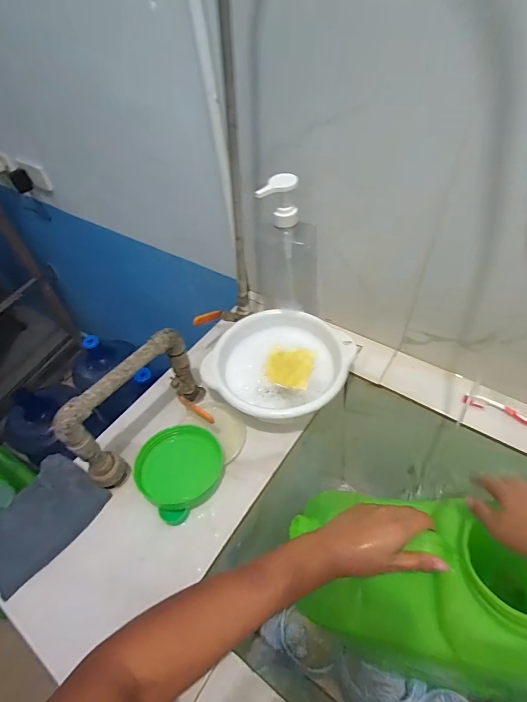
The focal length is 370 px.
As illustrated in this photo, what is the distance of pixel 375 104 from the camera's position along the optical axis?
46.9 cm

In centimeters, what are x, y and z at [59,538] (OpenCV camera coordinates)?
(-27.2, 25.0, 49.1)

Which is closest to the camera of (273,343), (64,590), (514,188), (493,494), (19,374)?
(493,494)

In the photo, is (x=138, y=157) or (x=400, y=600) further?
(x=138, y=157)

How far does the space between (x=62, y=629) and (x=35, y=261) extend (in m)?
1.56

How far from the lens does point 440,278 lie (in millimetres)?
520

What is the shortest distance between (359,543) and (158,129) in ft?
3.44

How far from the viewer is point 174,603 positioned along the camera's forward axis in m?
0.34

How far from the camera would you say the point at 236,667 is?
402 mm

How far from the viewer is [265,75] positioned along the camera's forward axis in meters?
0.49

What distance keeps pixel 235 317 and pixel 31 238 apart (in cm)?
128.4

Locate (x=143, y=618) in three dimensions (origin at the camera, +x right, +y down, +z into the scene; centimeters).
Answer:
(-10.8, 24.0, 33.1)

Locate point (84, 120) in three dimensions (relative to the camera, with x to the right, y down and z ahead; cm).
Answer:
(-45.2, -58.3, 93.1)

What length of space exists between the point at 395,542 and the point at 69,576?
1.310 feet

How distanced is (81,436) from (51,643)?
0.23 m

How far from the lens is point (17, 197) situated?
1288 millimetres

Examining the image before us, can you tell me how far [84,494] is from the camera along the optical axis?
50.9 centimetres

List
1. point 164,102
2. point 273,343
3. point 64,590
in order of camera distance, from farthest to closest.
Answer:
point 164,102, point 273,343, point 64,590

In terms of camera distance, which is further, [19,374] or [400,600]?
[19,374]

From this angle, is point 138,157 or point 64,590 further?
point 138,157

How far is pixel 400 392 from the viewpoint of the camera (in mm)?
605

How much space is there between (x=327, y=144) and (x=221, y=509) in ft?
1.75

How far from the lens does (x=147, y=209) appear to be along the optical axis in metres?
1.09
